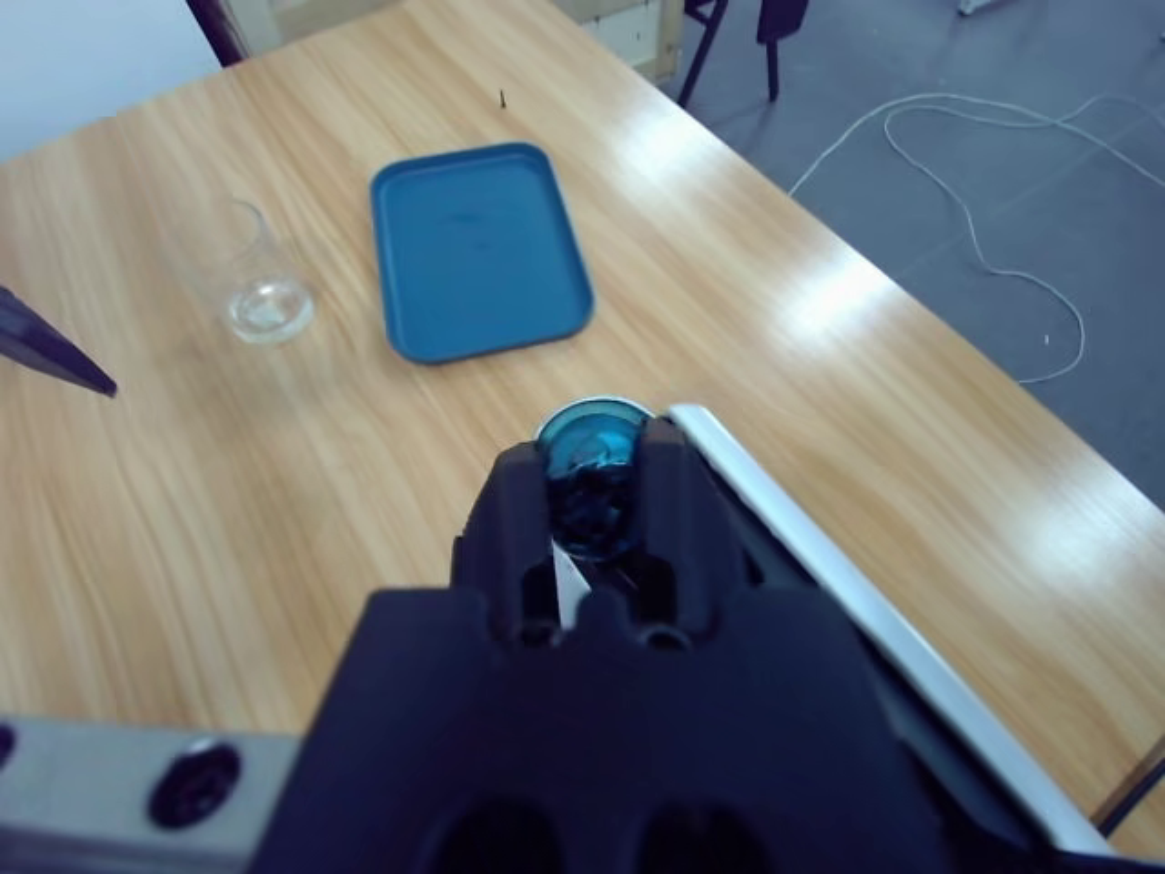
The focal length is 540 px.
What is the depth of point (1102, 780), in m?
0.306
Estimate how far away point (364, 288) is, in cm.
46.4
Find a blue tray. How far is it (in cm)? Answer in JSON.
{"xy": [483, 274], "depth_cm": 46.8}
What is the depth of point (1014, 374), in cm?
136.1
